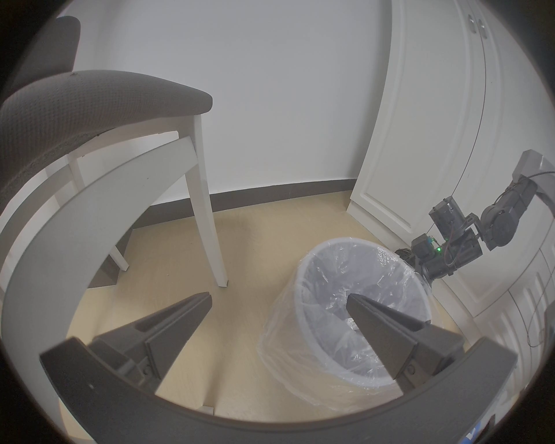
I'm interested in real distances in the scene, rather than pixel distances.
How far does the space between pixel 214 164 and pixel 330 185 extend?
0.698 metres

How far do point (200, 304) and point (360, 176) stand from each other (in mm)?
778

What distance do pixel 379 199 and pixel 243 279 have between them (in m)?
0.644

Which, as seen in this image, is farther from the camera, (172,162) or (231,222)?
(231,222)

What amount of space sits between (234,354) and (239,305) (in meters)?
0.126

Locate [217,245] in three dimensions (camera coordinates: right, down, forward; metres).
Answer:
(-0.131, 0.049, 0.306)

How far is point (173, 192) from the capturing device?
0.527m

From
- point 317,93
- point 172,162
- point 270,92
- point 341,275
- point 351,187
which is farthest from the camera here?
point 351,187

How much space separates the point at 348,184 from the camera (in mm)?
982

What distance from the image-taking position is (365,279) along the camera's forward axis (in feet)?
0.845

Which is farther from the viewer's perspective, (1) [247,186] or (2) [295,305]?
(1) [247,186]

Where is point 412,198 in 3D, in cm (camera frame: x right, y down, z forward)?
(51.7, -9.2, 44.9)

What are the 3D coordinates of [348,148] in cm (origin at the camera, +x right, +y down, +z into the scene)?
(42.0, -44.3, 78.3)

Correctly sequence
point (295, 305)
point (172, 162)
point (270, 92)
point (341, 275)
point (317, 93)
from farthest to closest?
point (317, 93) > point (270, 92) > point (341, 275) > point (295, 305) > point (172, 162)

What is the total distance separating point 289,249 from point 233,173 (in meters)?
0.389

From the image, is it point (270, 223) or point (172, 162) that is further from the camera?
point (270, 223)

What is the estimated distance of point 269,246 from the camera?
54.7cm

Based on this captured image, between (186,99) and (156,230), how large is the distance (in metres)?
0.640

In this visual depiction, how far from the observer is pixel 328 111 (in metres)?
0.586

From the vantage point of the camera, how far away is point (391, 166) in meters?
0.498

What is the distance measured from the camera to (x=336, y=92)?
1.752 feet

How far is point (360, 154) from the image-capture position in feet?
2.796

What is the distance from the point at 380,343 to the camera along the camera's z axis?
52 mm
